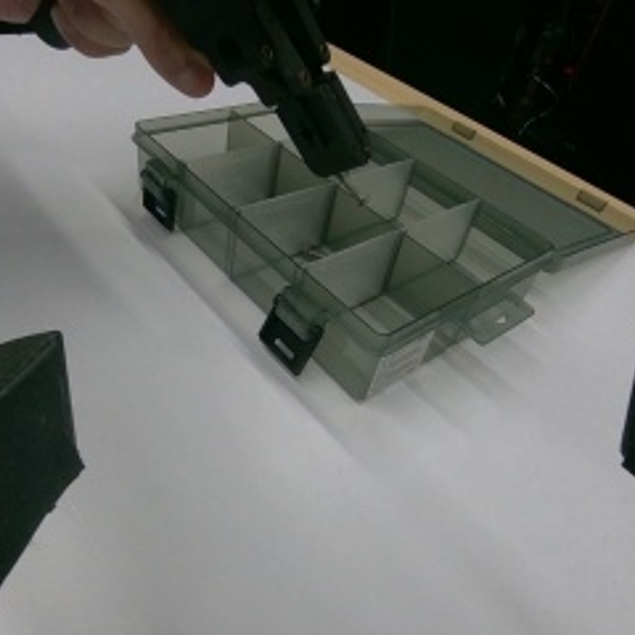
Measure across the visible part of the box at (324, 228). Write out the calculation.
Actual span ~ 21.5 cm
Edge pixels: (136, 133), (514, 324)
Span in pixels = sqrt((514 - 136)**2 + (324 - 133)**2) = 424 px
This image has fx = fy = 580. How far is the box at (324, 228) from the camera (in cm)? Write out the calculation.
Distance = focal length * actual span / span in pixels = 580 * 21.5 / 424 = 29.4 cm
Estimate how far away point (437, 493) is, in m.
0.22
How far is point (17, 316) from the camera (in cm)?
25.2
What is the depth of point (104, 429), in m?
0.22
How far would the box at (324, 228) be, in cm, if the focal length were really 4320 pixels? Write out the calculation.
Distance = focal length * actual span / span in pixels = 4320 * 21.5 / 424 = 219.1 cm
